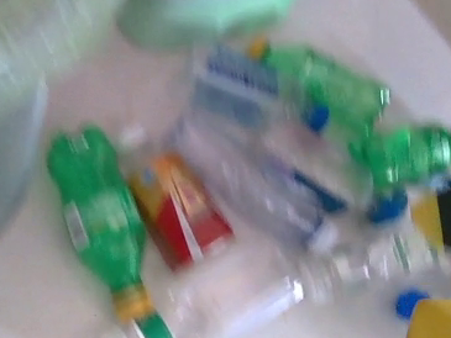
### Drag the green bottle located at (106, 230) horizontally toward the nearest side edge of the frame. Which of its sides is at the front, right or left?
left

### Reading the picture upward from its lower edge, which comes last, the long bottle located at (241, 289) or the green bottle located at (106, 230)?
the green bottle

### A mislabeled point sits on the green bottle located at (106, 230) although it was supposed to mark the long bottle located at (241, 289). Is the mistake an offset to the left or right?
left

